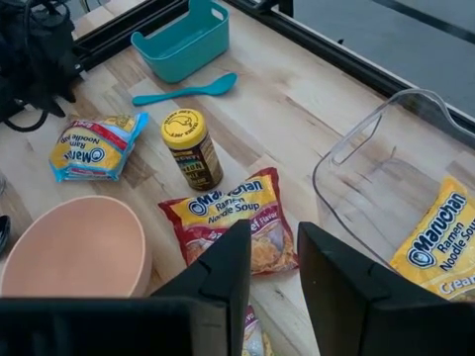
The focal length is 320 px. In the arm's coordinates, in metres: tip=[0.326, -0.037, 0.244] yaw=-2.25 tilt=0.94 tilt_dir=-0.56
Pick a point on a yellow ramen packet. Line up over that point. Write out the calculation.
Yellow ramen packet: pixel (457, 242)
Going straight down, the gripper lands at: (294, 334)
Gap right in the picture ≈ 0.155 m
Gap up in the picture ≈ 0.066 m
Picture right, in the arm's axes = (cos(yaw), sin(yaw)) = (cos(-2.25), sin(-2.25)) = (-0.628, -0.778)
Picture up, in the arm's axes = (-sin(yaw), cos(yaw)) = (0.778, -0.628)
Move = gap right × picture right + gap up × picture up = 0.155 × (-0.628, -0.778) + 0.066 × (0.778, -0.628) = (-0.046, -0.162) m
New position = tip + move = (0.326, -0.037) + (-0.046, -0.162) = (0.280, -0.199) m
Distance to move = √((-0.046)² + (-0.162)²) = 0.168 m
Already lined up (within 0.02 m)? 0.168 ≥ 0.02, so no
